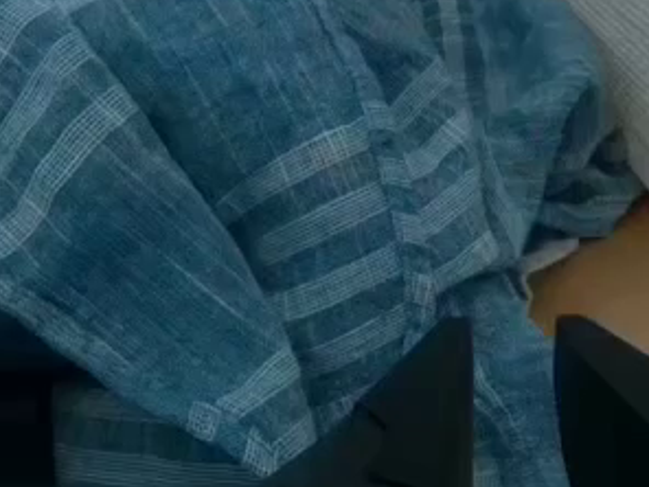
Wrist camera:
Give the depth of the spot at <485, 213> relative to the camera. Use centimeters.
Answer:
20 cm
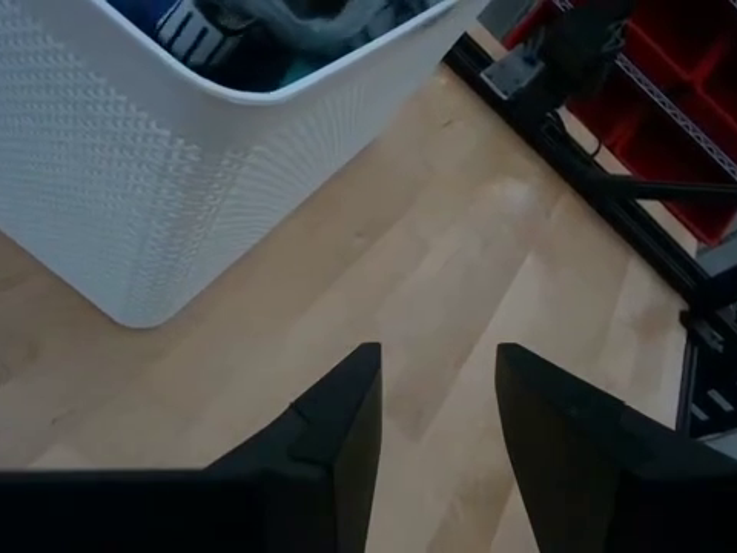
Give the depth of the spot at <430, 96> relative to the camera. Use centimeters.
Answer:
62 cm
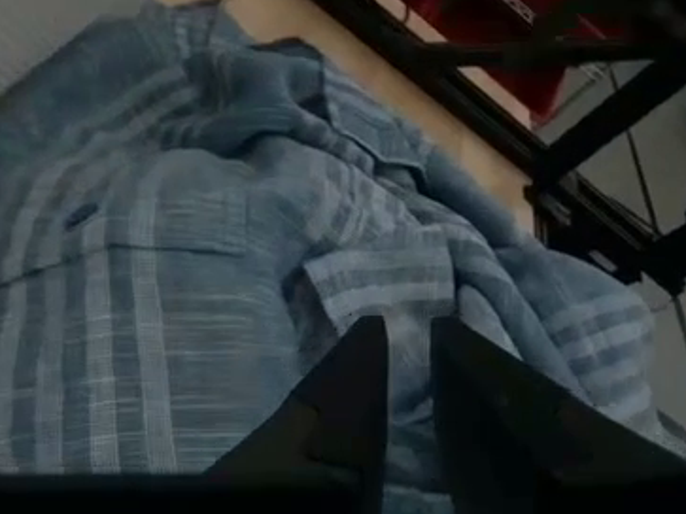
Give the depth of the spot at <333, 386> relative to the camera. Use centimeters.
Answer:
8 cm
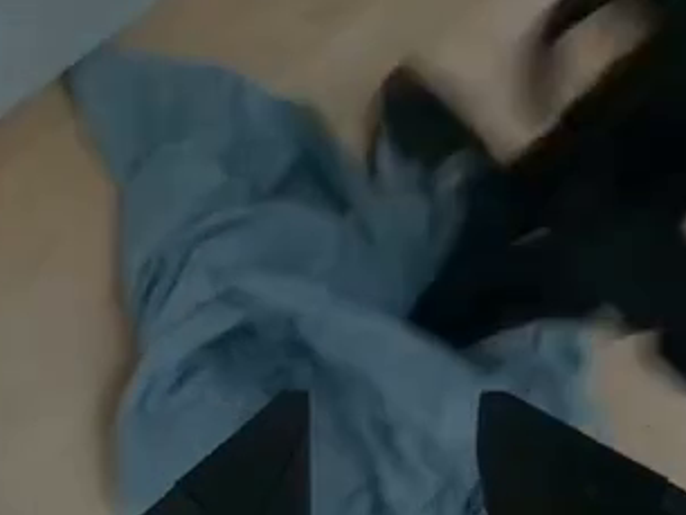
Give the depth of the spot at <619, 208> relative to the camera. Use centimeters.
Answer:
26 cm
